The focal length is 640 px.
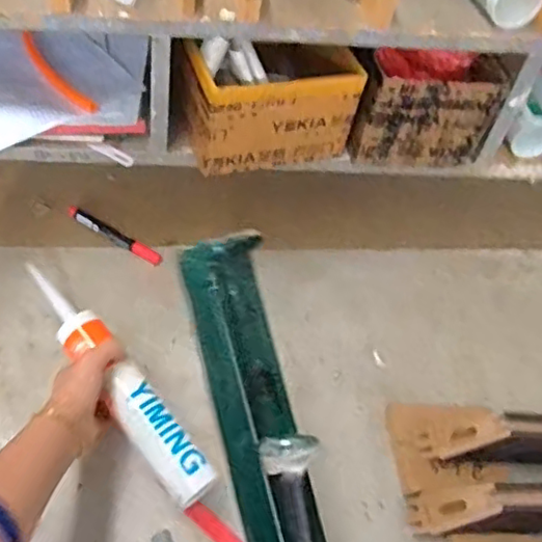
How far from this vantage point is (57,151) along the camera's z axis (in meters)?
0.680

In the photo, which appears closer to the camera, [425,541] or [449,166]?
[425,541]

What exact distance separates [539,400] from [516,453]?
11.1 centimetres

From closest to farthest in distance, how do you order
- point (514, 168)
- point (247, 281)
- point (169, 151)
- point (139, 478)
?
point (247, 281) → point (139, 478) → point (169, 151) → point (514, 168)

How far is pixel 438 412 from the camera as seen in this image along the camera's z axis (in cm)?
69.9

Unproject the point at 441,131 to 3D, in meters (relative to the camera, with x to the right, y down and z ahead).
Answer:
(0.178, -0.149, 0.710)

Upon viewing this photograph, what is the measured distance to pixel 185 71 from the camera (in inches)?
26.07

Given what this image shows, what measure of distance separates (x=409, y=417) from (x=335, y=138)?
0.309 metres

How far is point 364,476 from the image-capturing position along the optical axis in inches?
26.71

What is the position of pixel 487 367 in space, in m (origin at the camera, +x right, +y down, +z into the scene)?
(0.245, 0.110, 0.787)

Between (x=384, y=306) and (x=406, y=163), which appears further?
(x=384, y=306)

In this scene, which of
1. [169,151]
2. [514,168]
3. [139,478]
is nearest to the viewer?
[139,478]

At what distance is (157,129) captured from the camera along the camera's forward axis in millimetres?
681

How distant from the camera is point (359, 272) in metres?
0.855

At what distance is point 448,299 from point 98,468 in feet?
1.565

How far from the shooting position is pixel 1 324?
725mm

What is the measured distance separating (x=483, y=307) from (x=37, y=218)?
1.926 feet

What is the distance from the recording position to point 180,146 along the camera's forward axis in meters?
0.708

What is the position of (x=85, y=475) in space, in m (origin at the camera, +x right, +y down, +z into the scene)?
(-0.187, 0.205, 0.631)

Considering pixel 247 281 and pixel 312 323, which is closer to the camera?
pixel 247 281

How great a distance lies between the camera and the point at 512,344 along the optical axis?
2.656ft

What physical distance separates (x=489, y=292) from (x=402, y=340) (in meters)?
0.145

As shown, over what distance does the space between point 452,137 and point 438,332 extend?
9.36 inches
